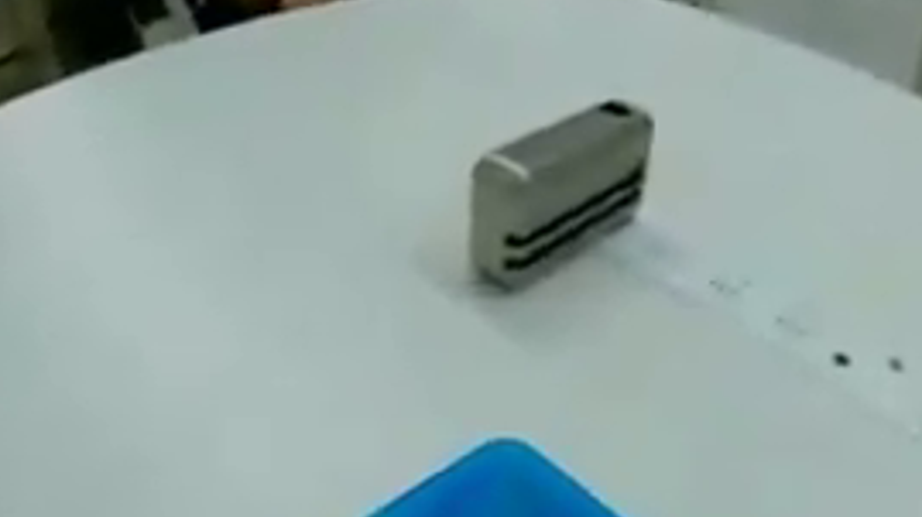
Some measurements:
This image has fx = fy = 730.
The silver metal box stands 6.7 centimetres high.
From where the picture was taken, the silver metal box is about 32.9 centimetres away.
